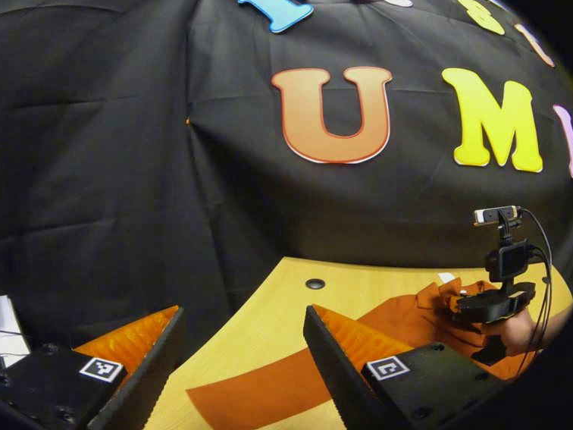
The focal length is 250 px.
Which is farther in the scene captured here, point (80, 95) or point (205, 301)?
point (205, 301)

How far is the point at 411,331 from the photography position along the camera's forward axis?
405 millimetres

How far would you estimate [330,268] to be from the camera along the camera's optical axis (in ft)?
2.333

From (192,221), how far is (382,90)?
0.692 m

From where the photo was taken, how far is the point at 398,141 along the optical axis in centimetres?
54.7

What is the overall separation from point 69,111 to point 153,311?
2.406 ft

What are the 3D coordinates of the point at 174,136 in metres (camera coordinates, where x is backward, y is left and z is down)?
(-0.640, 0.330, -0.270)

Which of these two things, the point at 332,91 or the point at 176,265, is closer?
the point at 332,91

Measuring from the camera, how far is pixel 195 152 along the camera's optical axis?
0.691 m

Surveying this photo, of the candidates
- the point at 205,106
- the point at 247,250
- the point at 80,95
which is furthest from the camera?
the point at 247,250

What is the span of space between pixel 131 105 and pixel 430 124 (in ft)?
2.711

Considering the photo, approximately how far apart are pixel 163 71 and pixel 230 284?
857mm

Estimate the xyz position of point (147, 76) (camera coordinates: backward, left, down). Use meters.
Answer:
(-0.545, 0.412, -0.492)

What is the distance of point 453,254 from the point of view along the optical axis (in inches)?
23.10

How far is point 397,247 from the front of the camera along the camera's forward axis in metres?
0.640

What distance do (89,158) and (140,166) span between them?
0.158 metres

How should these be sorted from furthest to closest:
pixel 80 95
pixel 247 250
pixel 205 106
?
pixel 247 250, pixel 205 106, pixel 80 95

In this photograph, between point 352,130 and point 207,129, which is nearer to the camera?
point 352,130

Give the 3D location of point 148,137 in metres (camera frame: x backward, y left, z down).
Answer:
(-0.583, 0.392, -0.256)

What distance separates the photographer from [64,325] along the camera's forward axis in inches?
16.26

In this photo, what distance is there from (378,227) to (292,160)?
0.312 m

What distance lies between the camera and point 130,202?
56.7 centimetres

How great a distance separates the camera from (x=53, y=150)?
393 millimetres
